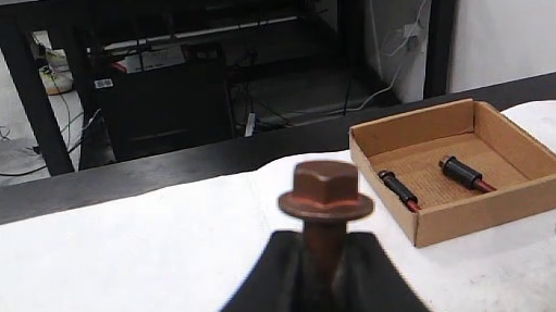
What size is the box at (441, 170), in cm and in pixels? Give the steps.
Actual span ≈ 16.8 cm
Edges: (375, 190), (539, 143)
Span in pixels = √((539 − 375)² + (190 − 143)²) = 171 px
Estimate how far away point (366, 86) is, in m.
2.256
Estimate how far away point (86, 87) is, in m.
2.084
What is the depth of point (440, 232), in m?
0.464
